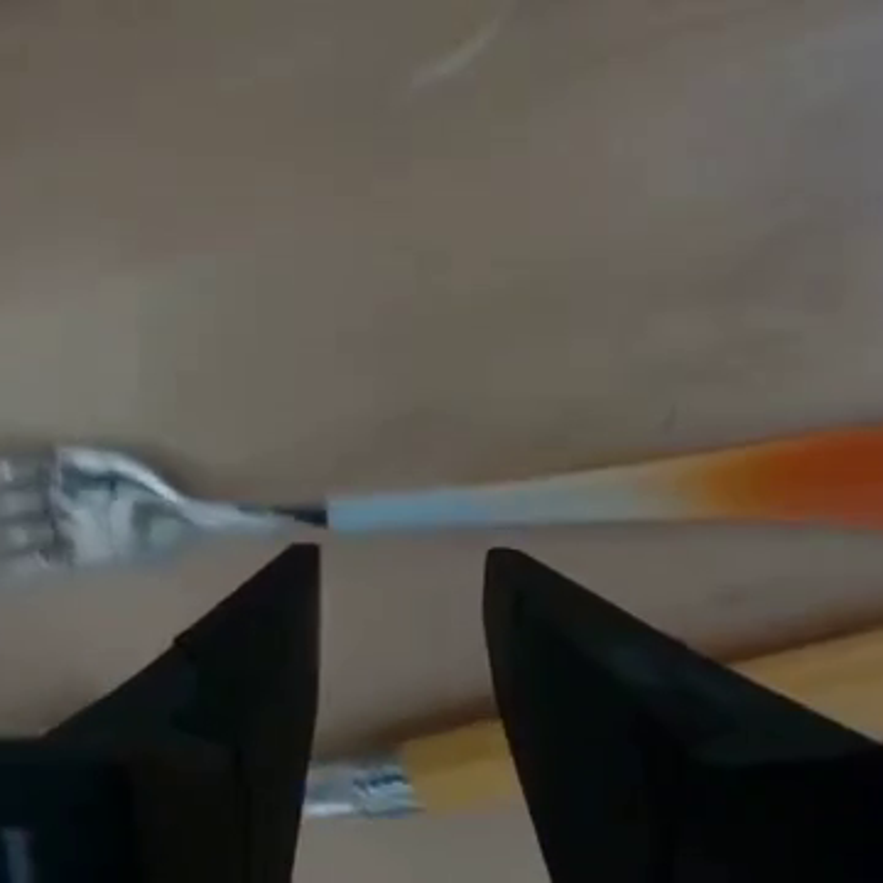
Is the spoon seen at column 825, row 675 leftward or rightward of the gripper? Should be right.
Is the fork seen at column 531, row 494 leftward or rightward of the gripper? Should be right.
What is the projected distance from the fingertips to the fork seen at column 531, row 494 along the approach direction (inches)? The fork seen at column 531, row 494: 0.8 inches.
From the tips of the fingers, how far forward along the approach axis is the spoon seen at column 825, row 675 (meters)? About 0.013 meters, forward only.
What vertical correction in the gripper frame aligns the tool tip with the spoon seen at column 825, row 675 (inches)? Shift 1.0 inches down.
